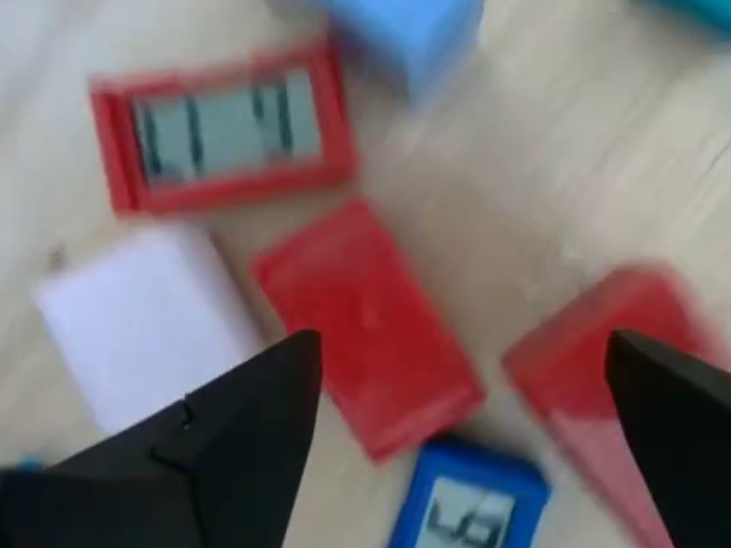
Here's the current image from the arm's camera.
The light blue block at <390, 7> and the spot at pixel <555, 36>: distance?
0.060 metres

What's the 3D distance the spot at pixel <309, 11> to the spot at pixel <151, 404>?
0.106 metres

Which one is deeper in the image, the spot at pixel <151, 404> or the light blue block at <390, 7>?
the spot at pixel <151, 404>

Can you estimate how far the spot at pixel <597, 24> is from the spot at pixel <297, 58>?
0.078 metres

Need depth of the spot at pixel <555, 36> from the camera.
0.138 metres

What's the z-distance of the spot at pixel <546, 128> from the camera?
0.140 metres

